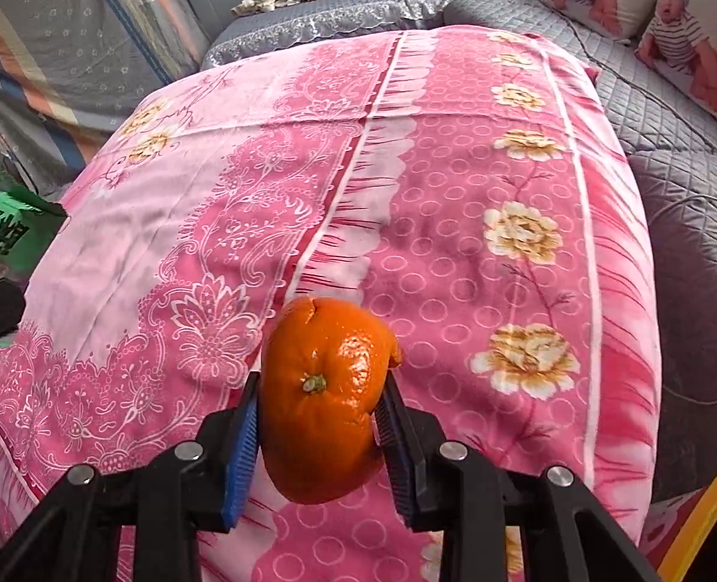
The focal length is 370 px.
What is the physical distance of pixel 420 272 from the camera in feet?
0.696

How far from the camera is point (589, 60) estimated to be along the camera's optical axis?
0.582 metres

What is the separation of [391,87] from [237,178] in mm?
184

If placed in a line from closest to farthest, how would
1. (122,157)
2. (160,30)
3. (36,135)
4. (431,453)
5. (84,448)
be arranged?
(431,453)
(84,448)
(122,157)
(160,30)
(36,135)

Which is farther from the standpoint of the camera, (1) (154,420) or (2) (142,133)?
(2) (142,133)

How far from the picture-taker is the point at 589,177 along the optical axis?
22.7 cm

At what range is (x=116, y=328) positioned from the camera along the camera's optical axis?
24.7 cm

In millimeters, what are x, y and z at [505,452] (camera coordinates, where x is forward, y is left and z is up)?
(143, -66, -71)

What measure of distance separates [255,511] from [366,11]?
1.447 meters

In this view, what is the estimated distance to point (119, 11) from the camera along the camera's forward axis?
1141mm

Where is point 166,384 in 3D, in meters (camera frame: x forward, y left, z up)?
(0.210, 0.122, -0.061)

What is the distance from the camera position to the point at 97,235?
1.108ft

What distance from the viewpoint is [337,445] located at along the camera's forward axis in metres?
0.092

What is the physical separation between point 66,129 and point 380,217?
2.468 metres

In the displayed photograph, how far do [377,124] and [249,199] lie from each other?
0.133m

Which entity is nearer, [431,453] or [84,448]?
[431,453]

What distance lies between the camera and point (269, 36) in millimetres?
1107

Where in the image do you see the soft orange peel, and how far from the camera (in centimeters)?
(322, 395), 9.4 centimeters
